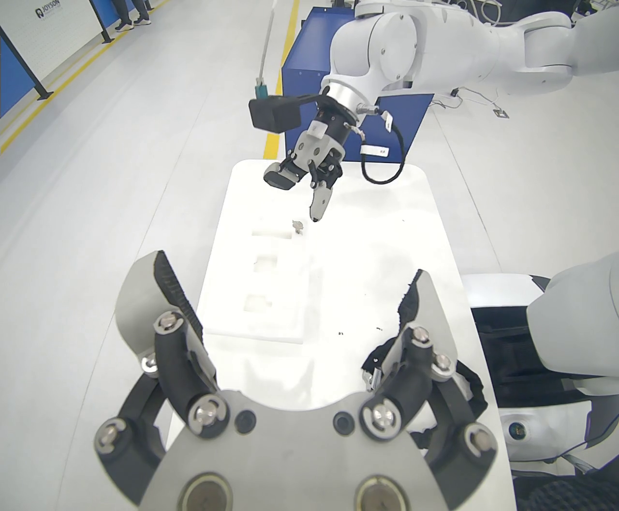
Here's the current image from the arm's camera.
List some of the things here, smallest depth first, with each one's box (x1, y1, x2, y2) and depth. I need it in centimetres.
- small metal part: [355, 476, 407, 511], 4.7 cm
- small metal part: [178, 473, 232, 511], 4.7 cm
- small metal part: [361, 399, 401, 440], 5.8 cm
- small metal part: [188, 394, 227, 435], 5.9 cm
- small metal part: [333, 411, 355, 436], 6.0 cm
- small metal part: [235, 410, 257, 435], 6.1 cm
- small metal part: [94, 418, 127, 454], 6.1 cm
- small metal part: [463, 422, 498, 458], 6.1 cm
- small metal part: [431, 352, 456, 382], 7.7 cm
- small metal part: [141, 352, 159, 378], 8.2 cm
- small metal part: [159, 312, 177, 331], 8.3 cm
- small metal part: [412, 326, 430, 345], 8.3 cm
- small metal part: [508, 422, 527, 440], 56.5 cm

